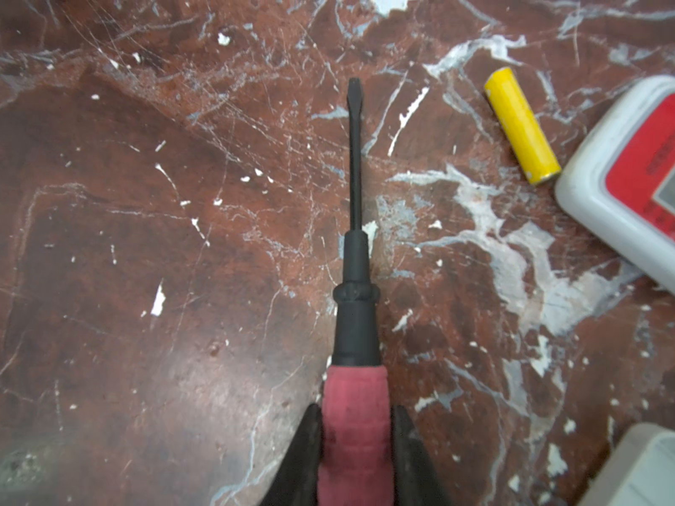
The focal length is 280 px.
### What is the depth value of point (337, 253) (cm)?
~11.3 cm

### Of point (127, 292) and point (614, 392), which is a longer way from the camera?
Point (127, 292)

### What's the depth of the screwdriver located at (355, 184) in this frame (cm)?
~11.2 cm

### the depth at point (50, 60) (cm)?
~14.7 cm

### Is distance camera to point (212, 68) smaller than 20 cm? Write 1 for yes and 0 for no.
1

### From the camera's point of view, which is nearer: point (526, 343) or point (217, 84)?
Point (526, 343)

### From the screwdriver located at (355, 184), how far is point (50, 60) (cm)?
~16.2 cm

